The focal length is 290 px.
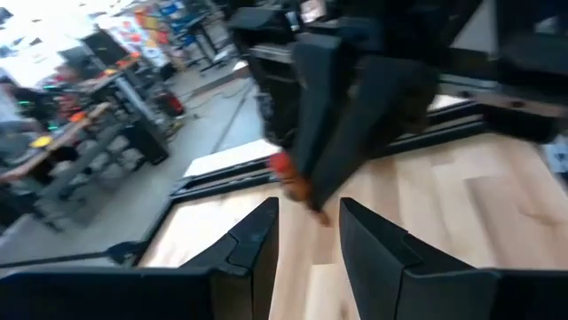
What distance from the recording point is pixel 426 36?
13.7 cm

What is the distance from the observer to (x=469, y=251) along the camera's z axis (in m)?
0.334

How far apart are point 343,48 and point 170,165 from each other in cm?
352.0

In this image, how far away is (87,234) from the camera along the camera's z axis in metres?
2.968

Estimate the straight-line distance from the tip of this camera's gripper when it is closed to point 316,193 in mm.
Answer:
30

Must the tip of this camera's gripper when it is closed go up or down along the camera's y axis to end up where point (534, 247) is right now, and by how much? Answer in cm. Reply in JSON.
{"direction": "down", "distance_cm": 7.3}

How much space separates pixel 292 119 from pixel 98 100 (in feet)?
14.186

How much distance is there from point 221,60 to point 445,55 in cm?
607.8

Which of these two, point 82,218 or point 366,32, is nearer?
point 366,32

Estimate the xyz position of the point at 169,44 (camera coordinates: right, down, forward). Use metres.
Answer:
(-2.089, -2.098, 5.110)

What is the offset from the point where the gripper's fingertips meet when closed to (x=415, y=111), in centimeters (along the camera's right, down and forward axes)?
(5.4, -4.4, 3.1)

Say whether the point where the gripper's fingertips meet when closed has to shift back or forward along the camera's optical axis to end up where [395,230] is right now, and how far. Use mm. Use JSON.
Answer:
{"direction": "back", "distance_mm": 32}

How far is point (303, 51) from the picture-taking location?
15.0 cm

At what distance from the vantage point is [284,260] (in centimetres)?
44.9

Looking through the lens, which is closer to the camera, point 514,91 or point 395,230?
point 395,230

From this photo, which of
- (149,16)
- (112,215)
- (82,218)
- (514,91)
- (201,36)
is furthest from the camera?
(201,36)

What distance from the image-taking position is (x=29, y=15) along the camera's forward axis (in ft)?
12.424

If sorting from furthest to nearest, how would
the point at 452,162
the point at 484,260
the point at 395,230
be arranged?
the point at 452,162, the point at 484,260, the point at 395,230

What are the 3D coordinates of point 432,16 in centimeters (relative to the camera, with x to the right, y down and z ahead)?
(6.9, -6.8, 13.3)

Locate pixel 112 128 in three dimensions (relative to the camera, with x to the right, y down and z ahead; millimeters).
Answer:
(-2219, -433, 3649)

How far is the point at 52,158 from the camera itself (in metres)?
3.115

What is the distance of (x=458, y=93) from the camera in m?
0.135

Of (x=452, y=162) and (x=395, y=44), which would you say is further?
(x=452, y=162)

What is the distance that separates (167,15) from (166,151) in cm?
271.2

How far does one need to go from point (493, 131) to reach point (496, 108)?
11 mm

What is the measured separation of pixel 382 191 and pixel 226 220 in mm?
315

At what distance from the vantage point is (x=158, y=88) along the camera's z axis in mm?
4771
